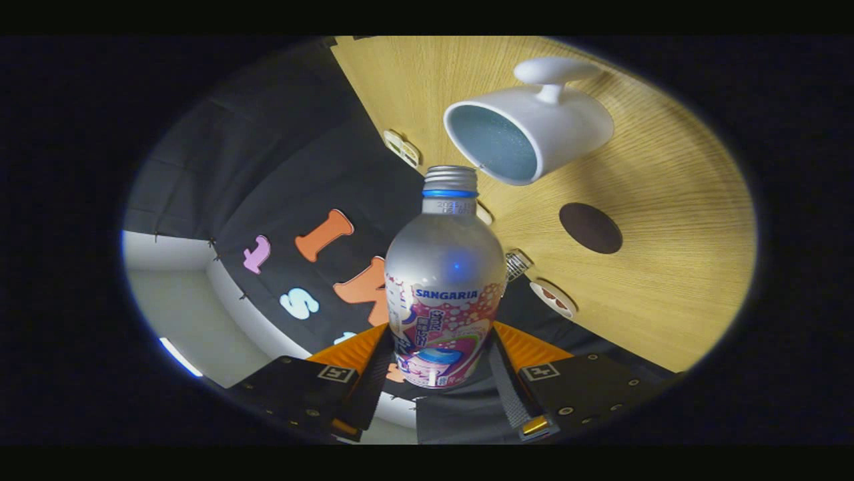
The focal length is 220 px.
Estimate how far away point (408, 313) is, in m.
0.101
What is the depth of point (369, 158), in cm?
79.3
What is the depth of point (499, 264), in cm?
10.1
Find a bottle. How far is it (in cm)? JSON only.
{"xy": [446, 287], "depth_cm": 9.1}
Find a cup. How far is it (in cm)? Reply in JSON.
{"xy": [534, 130], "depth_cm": 7.6}
